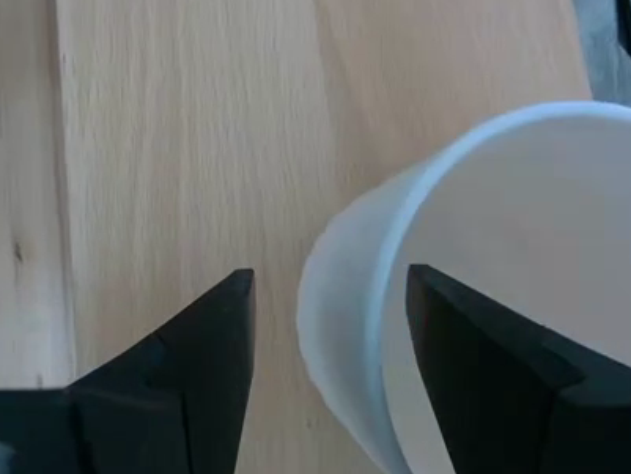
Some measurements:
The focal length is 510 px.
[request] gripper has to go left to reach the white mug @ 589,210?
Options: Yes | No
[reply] No
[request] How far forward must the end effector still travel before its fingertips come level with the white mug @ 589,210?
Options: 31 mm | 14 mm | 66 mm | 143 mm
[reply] 31 mm
